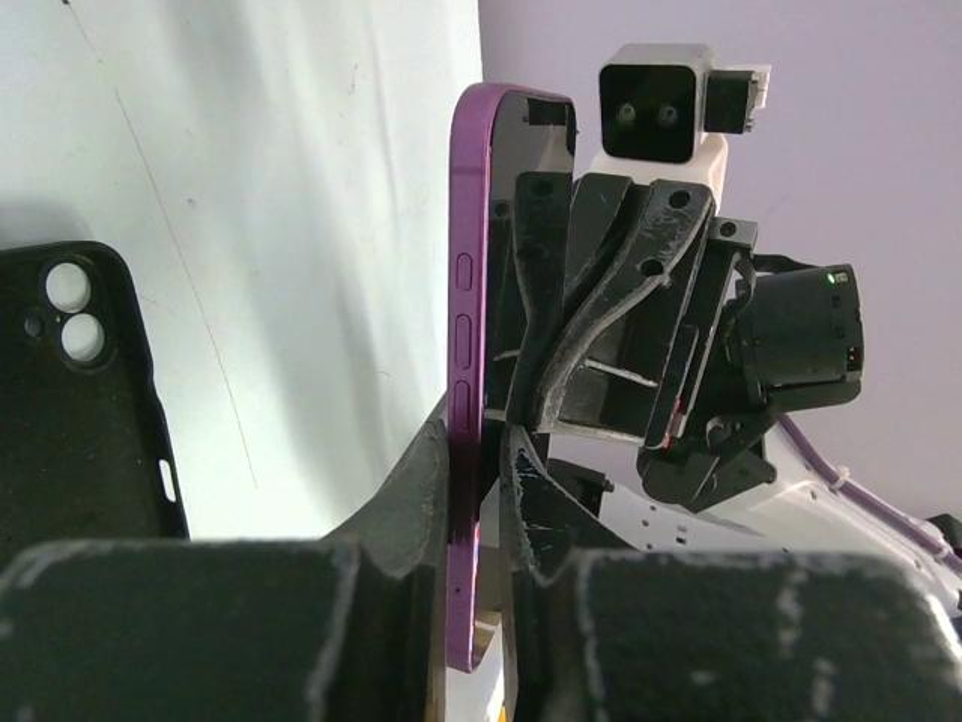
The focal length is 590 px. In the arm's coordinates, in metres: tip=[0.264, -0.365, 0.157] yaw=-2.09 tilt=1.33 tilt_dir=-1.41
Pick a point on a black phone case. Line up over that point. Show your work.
Black phone case: at (84, 442)
Going straight down, the gripper lands at: (56, 389)
Gap right in the image ≈ 0.007 m
Gap up in the image ≈ -0.022 m
Image right, in the arm's axes = (cos(yaw), sin(yaw)) = (cos(-2.09), sin(-2.09)) = (-0.496, -0.868)
Image up, in the arm's axes = (-sin(yaw), cos(yaw)) = (0.868, -0.496)
Move = gap right × image right + gap up × image up = 0.007 × (-0.496, -0.868) + (-0.022) × (0.868, -0.496) = (-0.023, 0.005) m
Target = tip + move = (0.264, -0.365) + (-0.023, 0.005) = (0.241, -0.360) m
Length of the move = √((-0.023)² + 0.005²) = 0.024 m
Lined up already (within 0.02 m)? 0.024 ≥ 0.02, so no
